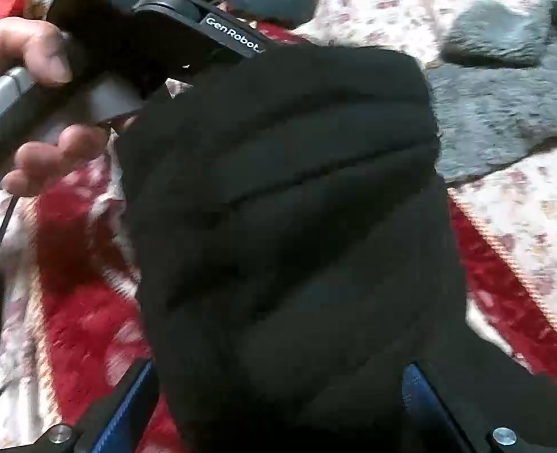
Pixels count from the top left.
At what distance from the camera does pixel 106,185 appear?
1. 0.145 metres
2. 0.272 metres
2
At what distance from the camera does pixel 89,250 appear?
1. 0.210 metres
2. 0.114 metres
1
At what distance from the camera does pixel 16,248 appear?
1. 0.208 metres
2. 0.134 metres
1
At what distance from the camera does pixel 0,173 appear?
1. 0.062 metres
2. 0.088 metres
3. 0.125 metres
3
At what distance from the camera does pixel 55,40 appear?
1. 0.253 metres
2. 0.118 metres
2
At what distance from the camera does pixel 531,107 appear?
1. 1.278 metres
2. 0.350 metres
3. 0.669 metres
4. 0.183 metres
2
